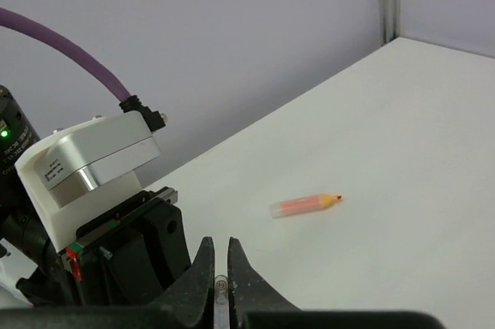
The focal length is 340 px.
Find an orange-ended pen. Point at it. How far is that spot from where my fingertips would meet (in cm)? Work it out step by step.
Where the fingertips would meet: pixel (222, 249), depth ≈ 14.9 cm
Orange-ended pen: pixel (320, 201), depth ≈ 47.5 cm
Forward = object depth − fingertip depth = 47.5 − 14.9 = 32.6 cm
Right of the fingertips ≈ 13.5 cm
Down from the fingertips ≈ -2.1 cm
Total distance = √(forward² + right² + down²) = √(32.6² + 13.5² + (-2.1)²) = 35.3 cm
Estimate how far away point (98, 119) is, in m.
0.136
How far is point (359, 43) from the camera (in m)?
0.749
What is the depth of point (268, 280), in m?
0.431
